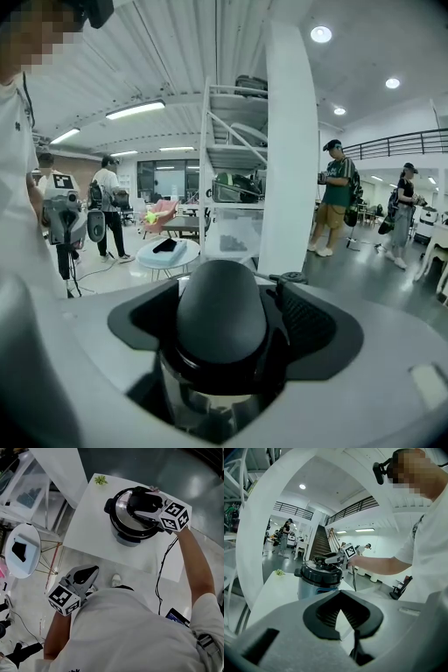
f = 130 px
Find the depth of the surface at (x=327, y=139). A rough figure will do. Spell it out.
fifteen feet

Which sits further from the lens, the surface at (x=270, y=195) or the surface at (x=136, y=237)?
the surface at (x=136, y=237)

How far does the camera sit from the surface at (x=171, y=187)? A rough figure will do. Spell it out.
twenty feet

Need the farther of the surface at (x=291, y=175) and the surface at (x=345, y=231) from the camera.
the surface at (x=345, y=231)

How far does the camera sit from the surface at (x=173, y=194)? A rough figure will do. Spell it out.
twenty feet

how far apart the surface at (x=171, y=187) and the surface at (x=291, y=175)
A rough figure will do. Spell it out.
twenty-one feet

